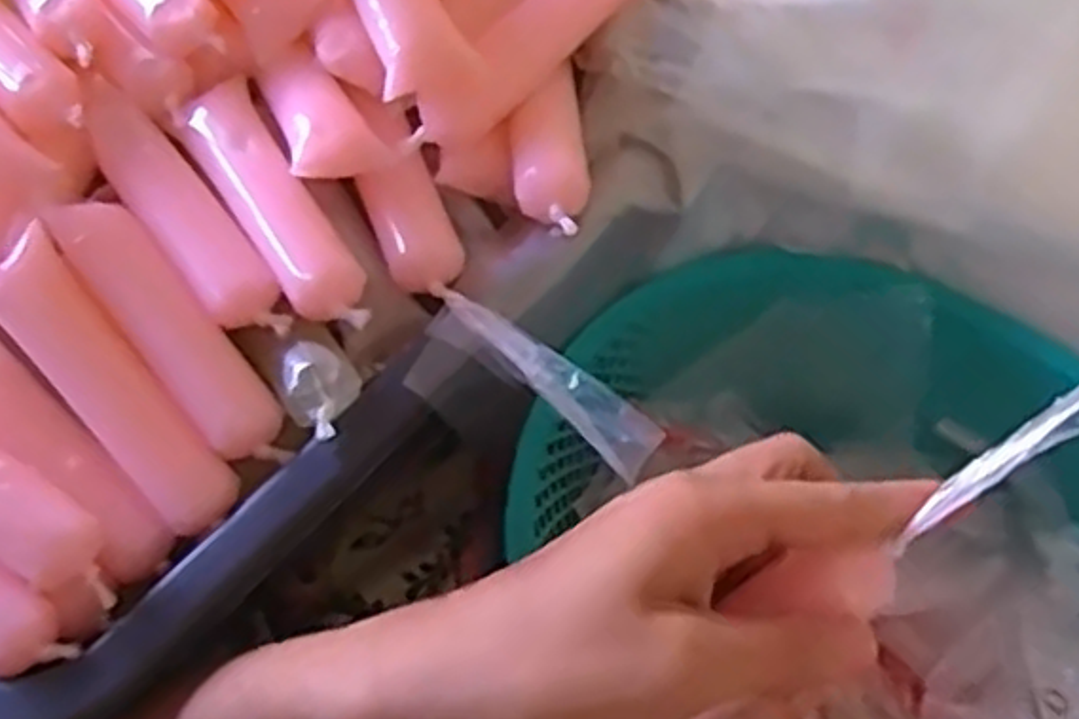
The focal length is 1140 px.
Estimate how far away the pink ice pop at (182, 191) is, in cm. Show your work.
Edges: (86, 86), (267, 321)
Physical size ~ 10.0 cm
Size in the image = sqrt((267 - 86)**2 + (321 - 86)**2) = 297 px
Depth = focal length * physical size / size in the image = 1140 * 10.0 / 297 = 38.4 cm
